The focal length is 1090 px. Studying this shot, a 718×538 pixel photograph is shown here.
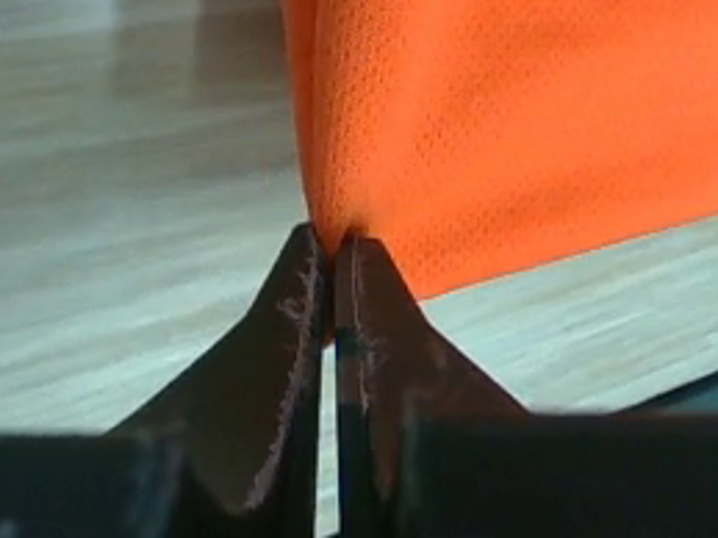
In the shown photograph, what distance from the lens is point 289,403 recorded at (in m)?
0.090

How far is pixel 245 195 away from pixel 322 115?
3.0cm

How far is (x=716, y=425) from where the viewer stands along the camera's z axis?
3.6 centimetres

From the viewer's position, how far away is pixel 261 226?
0.587 ft

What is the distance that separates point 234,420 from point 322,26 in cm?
7.4

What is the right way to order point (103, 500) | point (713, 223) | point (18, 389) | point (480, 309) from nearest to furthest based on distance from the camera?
point (103, 500) → point (18, 389) → point (480, 309) → point (713, 223)

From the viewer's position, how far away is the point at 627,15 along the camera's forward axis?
180mm

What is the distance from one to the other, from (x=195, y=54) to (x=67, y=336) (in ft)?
0.157

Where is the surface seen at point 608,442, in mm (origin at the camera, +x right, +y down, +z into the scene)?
(8, 5, 35)

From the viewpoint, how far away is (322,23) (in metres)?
0.145

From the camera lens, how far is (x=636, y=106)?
18.9 centimetres

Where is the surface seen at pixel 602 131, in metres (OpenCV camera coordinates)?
(0.042, -0.024, 0.187)

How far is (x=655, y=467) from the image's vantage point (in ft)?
0.114

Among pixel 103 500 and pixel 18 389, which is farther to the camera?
pixel 18 389

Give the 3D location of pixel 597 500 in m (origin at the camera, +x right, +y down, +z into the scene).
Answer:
(0.007, 0.007, 0.034)

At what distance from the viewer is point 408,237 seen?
0.168 metres

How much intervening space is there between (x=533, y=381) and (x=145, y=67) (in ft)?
0.424

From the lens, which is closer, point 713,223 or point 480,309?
point 480,309

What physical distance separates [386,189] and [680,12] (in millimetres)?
66

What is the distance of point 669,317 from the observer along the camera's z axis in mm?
266

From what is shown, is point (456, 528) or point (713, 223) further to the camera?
point (713, 223)

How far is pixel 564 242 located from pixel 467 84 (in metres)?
0.041

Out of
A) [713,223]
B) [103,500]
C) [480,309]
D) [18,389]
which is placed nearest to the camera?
[103,500]
